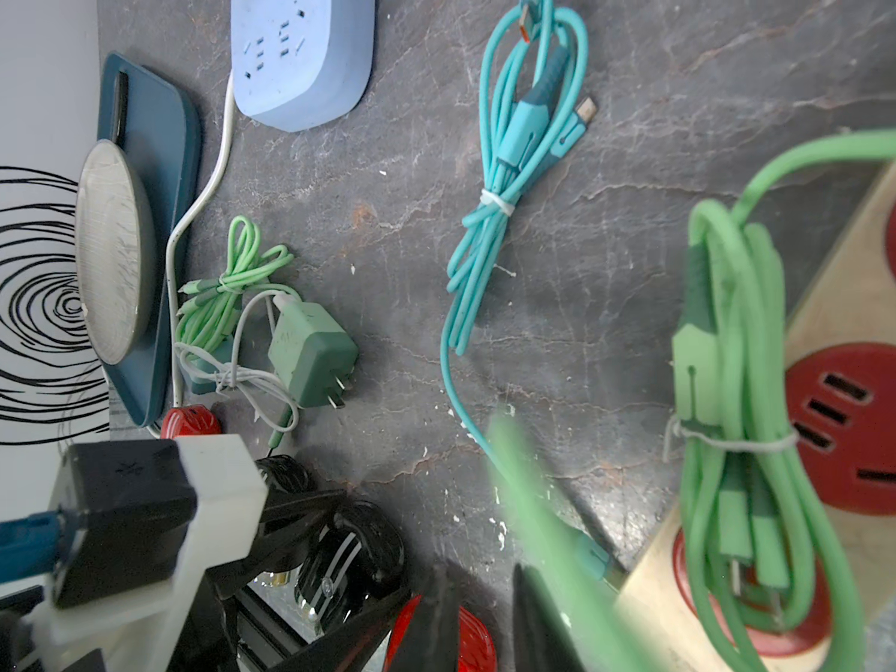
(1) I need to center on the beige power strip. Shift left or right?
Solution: Right
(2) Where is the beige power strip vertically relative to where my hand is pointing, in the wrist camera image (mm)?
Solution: Up by 11 mm
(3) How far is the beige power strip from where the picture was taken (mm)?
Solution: 92 mm
